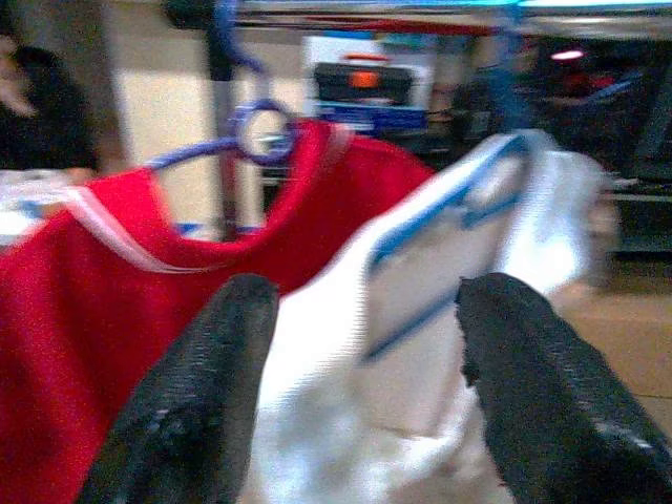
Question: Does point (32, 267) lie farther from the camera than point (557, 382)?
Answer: Yes

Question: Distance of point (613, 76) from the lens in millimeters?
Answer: 873 millimeters

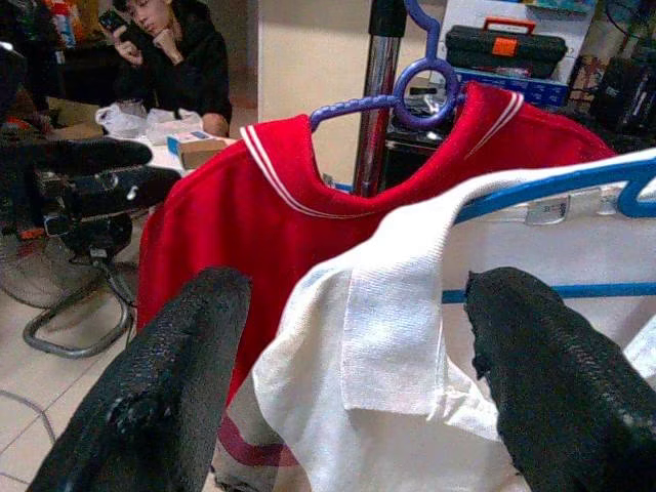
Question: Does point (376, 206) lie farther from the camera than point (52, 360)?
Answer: No

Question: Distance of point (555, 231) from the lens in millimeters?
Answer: 202 millimeters

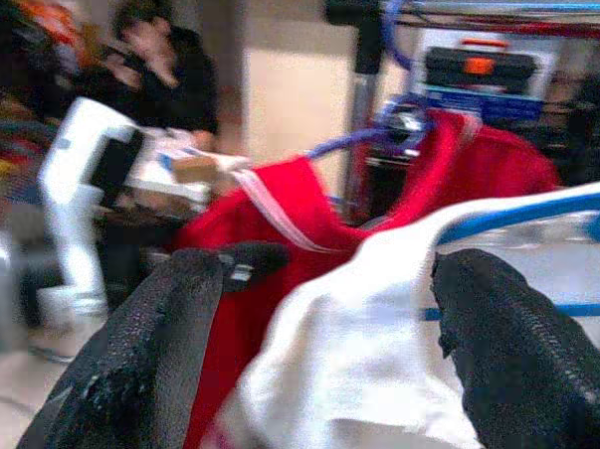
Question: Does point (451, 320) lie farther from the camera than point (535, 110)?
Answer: No

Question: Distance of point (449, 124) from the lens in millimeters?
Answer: 312 millimeters

